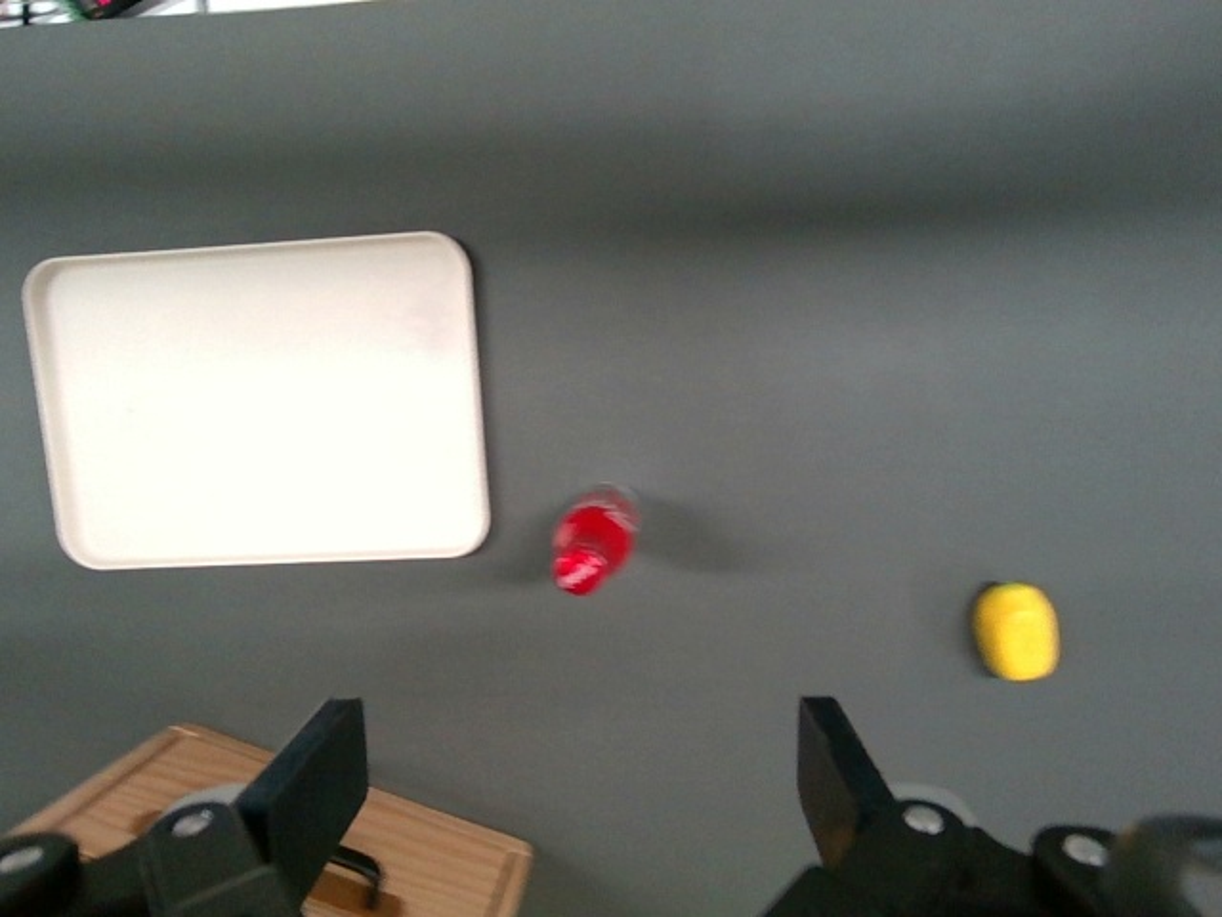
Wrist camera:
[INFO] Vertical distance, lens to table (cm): 60.5
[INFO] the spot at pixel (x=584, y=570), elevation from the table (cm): 18.2
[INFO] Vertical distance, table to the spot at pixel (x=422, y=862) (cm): 7.2
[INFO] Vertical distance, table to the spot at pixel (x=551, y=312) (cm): 0.0
